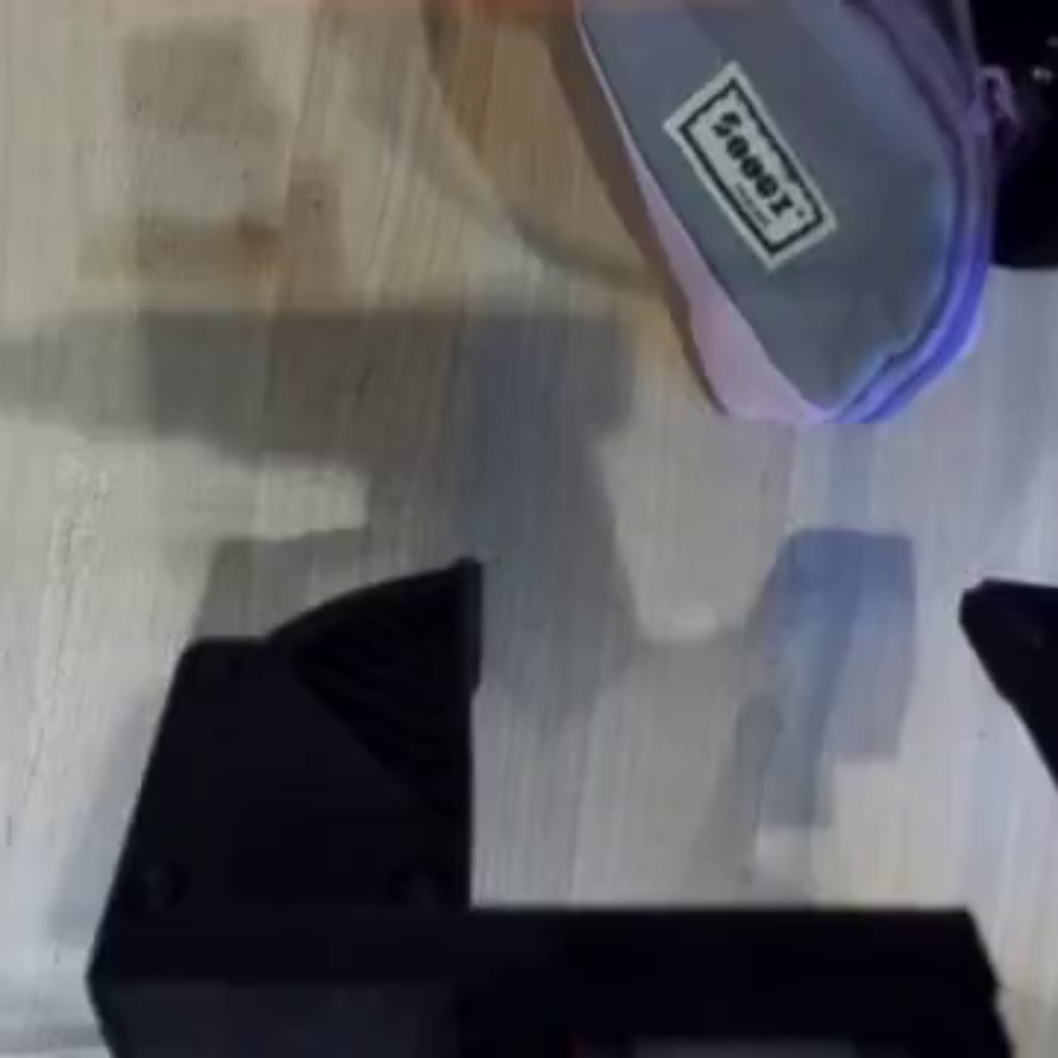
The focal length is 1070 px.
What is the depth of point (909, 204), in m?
0.209
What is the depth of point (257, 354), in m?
0.262
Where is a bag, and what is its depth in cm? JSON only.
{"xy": [803, 127], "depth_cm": 21.7}
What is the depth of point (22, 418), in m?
0.255
